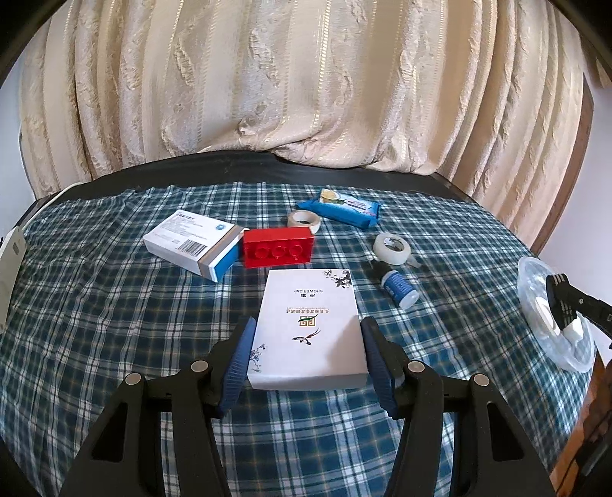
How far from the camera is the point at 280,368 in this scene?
0.098m

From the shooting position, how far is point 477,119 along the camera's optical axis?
0.468 meters

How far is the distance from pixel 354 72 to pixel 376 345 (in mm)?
521

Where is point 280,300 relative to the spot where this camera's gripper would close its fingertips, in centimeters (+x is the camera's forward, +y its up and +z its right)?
(0.5, 1.1, -1.5)

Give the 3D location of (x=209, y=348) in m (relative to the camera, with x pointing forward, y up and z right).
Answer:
(0.153, -0.065, -0.071)

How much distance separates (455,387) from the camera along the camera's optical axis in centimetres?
6.4

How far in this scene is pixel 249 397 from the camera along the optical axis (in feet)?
0.431

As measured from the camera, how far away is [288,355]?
10.4cm

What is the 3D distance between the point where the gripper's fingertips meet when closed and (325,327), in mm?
16

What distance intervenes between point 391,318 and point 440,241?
18.0 cm

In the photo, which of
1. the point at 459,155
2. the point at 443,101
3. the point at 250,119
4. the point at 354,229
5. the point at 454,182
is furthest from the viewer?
the point at 454,182

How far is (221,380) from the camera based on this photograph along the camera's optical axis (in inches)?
2.74

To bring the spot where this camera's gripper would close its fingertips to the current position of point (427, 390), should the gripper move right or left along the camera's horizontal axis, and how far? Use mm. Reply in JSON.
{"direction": "right", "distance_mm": 40}

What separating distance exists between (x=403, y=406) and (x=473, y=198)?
2.786 feet

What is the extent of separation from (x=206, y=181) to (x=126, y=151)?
239mm

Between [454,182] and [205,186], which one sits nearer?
[205,186]

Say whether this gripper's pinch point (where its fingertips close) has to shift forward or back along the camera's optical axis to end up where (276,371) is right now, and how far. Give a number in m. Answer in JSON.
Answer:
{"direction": "back", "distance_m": 0.034}

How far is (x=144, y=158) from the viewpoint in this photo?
1.274ft

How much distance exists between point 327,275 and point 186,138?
0.432 meters

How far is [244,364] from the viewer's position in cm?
9.3

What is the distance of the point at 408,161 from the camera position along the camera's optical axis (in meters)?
0.502

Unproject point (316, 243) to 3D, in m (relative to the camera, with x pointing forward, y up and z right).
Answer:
(0.261, 0.018, 0.011)

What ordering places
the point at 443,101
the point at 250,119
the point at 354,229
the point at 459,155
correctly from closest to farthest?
the point at 354,229 → the point at 250,119 → the point at 443,101 → the point at 459,155

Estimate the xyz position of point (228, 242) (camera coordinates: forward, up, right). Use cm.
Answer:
(21.3, 1.6, -7.3)

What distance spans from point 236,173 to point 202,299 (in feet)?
0.901

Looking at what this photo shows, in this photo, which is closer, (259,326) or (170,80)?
(259,326)
